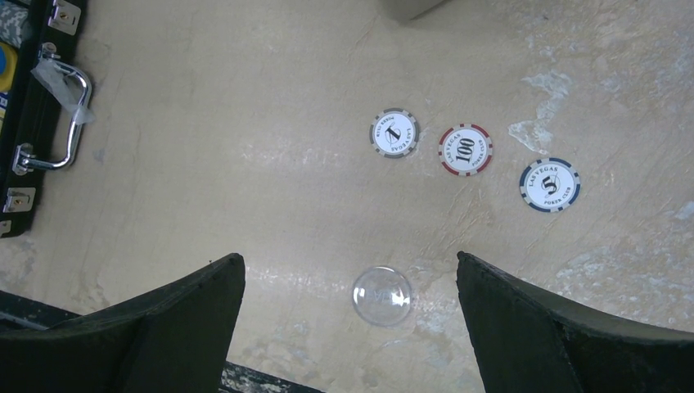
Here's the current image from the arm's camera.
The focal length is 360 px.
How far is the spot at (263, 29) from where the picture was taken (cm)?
About 31.3 cm from the camera.
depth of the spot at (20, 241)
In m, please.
Roughly 0.411 m from the viewpoint.
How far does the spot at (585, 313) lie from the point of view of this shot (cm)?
Its depth is about 8.3 cm.
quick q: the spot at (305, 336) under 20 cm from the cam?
no
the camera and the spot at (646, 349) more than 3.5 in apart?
no
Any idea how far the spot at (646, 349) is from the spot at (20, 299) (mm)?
Approximately 578 mm.
